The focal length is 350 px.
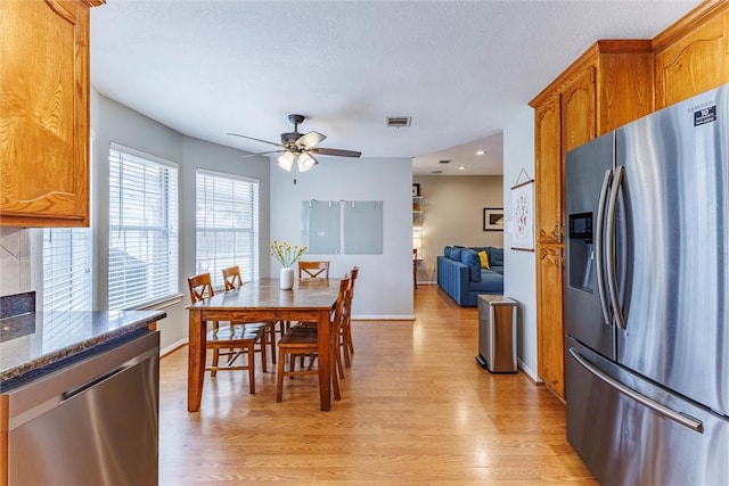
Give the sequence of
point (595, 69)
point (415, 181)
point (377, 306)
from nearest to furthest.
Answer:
point (595, 69), point (377, 306), point (415, 181)

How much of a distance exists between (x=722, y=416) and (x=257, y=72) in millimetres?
2920

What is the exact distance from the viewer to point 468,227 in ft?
28.1

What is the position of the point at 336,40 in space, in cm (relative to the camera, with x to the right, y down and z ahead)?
(-16, -119, 204)

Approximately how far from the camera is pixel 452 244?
8.58 metres

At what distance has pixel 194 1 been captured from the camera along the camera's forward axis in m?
1.72

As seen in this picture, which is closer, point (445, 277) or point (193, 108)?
point (193, 108)

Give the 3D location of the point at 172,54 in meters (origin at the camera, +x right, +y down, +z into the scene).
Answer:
(-1.22, -1.20, 2.21)

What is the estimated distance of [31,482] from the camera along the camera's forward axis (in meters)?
0.97

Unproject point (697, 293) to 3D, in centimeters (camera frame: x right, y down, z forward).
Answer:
(113, 17, 118)

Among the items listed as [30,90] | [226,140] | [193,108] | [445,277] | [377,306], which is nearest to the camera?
[30,90]

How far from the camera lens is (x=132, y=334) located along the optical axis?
1.39 metres

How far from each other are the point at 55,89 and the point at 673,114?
2.34m

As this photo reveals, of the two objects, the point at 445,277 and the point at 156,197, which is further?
the point at 445,277

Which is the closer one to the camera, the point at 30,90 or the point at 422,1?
the point at 30,90

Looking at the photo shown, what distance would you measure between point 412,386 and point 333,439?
0.96 metres

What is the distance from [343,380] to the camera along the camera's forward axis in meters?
3.02

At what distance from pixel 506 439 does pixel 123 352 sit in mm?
2139

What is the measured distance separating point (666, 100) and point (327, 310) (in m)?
2.49

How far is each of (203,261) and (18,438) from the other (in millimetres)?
3561

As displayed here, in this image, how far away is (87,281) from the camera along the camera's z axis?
2.81 meters

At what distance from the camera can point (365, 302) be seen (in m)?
5.22

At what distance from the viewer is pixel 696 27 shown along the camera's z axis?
1.85 meters
